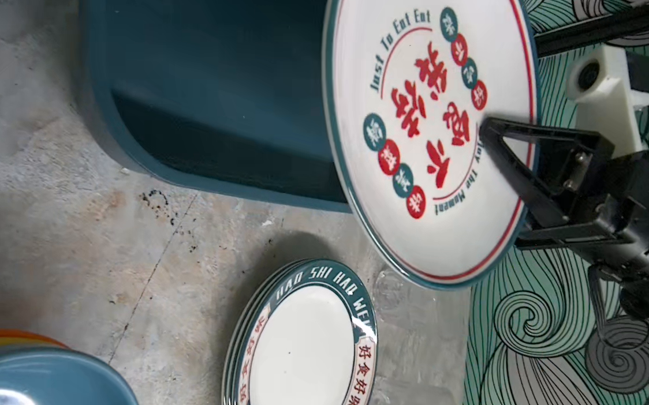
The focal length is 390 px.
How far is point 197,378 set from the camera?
0.297 m

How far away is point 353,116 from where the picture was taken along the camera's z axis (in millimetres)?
201

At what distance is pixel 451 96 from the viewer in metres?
0.258

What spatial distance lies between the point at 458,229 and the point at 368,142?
0.294 feet

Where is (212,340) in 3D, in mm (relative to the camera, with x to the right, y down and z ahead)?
(-94, 108, 310)

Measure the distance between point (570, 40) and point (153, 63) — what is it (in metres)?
0.777

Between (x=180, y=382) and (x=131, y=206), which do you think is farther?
(x=180, y=382)

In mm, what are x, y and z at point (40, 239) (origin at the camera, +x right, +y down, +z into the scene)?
(-169, 21, 221)

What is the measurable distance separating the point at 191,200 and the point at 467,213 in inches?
7.91

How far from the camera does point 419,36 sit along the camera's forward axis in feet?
0.779

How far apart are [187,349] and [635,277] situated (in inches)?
13.11

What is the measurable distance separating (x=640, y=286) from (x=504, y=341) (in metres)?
0.531

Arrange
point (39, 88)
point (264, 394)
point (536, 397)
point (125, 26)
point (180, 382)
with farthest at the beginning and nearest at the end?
point (536, 397) → point (264, 394) → point (180, 382) → point (125, 26) → point (39, 88)

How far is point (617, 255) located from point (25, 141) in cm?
38.4

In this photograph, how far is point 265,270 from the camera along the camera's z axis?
0.358m

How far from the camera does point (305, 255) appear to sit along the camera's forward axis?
0.401 meters

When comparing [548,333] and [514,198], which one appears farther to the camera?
[548,333]

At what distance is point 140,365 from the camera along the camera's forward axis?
26.1 centimetres

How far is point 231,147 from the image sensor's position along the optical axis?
12.78 inches

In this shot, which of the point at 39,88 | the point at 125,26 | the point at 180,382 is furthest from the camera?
the point at 180,382

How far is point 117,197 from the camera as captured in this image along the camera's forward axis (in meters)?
0.257

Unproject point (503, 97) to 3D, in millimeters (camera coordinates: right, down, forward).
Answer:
(123, -66, 288)
